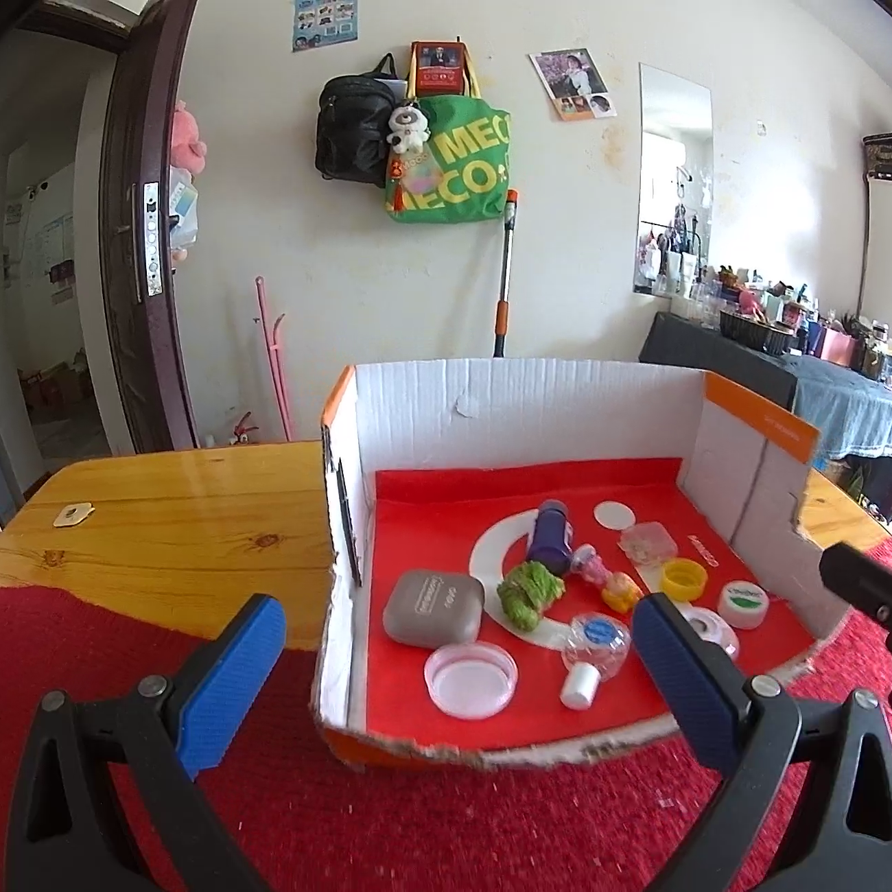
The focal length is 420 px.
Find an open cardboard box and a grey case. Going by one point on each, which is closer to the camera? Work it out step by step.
Open cardboard box: pixel (525, 405), depth ≈ 29.9 cm
Grey case: pixel (432, 606), depth ≈ 20.5 cm
Comparison: 20.5 < 29.9
Answer: grey case
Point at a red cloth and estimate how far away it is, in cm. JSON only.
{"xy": [388, 816], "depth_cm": 12.7}
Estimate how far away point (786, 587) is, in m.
0.207
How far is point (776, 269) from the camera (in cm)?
112.9
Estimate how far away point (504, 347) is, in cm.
129.0
